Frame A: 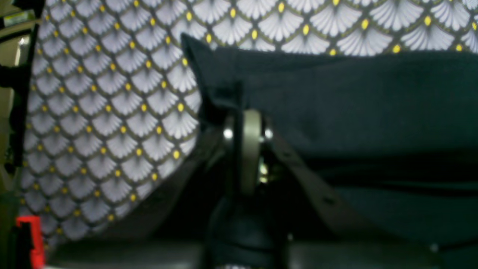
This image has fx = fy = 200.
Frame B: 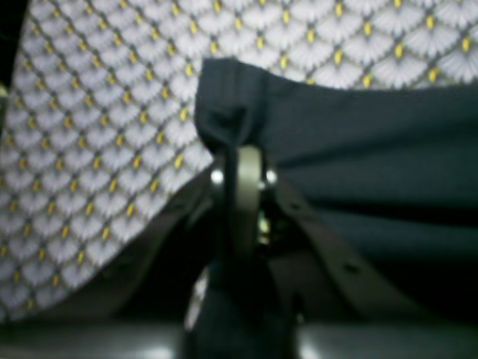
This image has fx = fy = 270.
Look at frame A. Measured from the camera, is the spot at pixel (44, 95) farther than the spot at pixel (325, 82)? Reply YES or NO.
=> YES
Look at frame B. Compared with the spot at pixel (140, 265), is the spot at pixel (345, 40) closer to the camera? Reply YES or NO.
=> NO
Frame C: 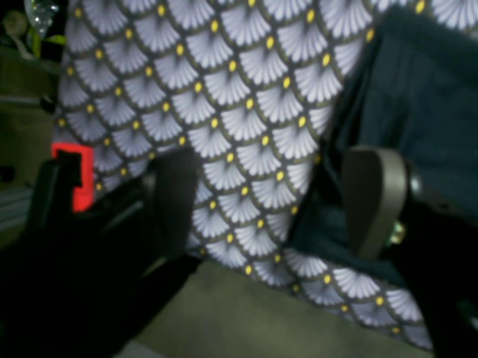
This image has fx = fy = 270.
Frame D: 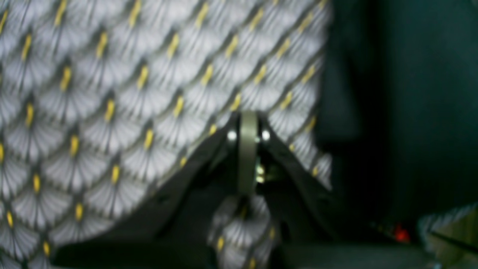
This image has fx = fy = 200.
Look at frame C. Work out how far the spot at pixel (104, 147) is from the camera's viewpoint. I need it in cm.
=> It's about 22.7 centimeters away.
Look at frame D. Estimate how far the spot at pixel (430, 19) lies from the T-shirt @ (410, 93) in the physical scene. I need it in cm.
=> Close to 4.8 centimeters.
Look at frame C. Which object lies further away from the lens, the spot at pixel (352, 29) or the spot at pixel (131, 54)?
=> That would be the spot at pixel (131, 54).
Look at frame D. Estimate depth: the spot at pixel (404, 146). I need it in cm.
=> About 13.5 centimeters from the camera.
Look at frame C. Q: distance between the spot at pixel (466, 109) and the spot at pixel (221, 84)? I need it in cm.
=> Roughly 15.3 centimeters in a straight line.
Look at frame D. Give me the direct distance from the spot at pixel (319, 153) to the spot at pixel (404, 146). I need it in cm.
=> Around 5.5 centimeters, point to point.
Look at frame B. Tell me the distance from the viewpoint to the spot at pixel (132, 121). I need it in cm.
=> About 23.0 centimeters from the camera.
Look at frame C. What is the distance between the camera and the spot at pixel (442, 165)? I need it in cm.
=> 15.3 centimeters from the camera.
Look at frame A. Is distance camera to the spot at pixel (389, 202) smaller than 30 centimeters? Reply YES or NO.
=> YES
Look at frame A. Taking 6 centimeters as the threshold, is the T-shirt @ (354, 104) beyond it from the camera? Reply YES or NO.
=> YES
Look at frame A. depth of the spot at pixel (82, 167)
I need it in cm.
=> Around 19.4 centimeters.
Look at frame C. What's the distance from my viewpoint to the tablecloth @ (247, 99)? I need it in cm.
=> 18.6 centimeters from the camera.
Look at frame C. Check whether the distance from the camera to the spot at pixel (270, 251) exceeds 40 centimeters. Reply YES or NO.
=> NO
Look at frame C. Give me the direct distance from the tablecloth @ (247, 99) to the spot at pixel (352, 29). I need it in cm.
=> Approximately 7.8 centimeters.
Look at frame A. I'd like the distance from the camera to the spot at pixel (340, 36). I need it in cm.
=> That's 14.6 centimeters.
